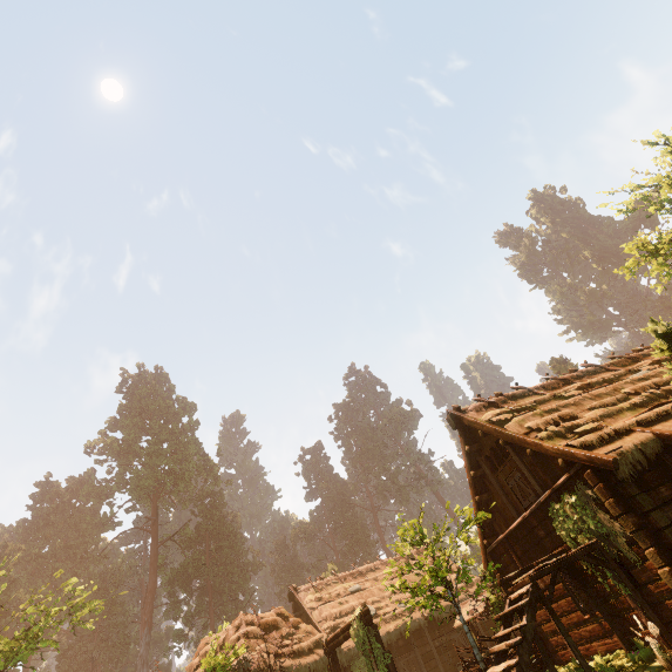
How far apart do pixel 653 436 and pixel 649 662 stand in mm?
4888

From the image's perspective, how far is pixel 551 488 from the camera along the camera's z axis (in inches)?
430

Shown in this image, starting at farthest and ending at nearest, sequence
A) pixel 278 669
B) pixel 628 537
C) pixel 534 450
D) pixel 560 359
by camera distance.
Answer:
pixel 560 359 > pixel 278 669 > pixel 534 450 > pixel 628 537

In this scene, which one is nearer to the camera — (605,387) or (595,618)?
(595,618)

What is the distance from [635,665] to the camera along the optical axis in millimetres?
8412

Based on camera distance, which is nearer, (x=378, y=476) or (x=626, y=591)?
(x=626, y=591)

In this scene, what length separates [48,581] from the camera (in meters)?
49.7

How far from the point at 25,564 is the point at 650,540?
70.2 meters

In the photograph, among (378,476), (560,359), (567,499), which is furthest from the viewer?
(378,476)

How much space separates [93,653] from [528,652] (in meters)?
62.4

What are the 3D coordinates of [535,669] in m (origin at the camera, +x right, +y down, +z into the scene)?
(6.50, 10.81, 12.47)

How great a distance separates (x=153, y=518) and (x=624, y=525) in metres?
57.9

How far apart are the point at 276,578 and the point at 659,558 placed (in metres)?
63.9

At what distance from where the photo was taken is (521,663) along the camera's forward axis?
25.7 ft

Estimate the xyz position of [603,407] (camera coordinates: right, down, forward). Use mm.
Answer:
(8956, 2385, 12497)

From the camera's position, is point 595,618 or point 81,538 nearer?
point 595,618

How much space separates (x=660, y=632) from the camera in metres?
8.84

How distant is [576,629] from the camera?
454 inches

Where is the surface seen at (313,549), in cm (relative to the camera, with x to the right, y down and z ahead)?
(-394, 3864, 6946)

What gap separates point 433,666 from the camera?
73.2ft

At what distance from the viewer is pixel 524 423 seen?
1234cm

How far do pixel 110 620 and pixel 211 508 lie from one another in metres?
17.3

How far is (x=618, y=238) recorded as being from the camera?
75.1 m
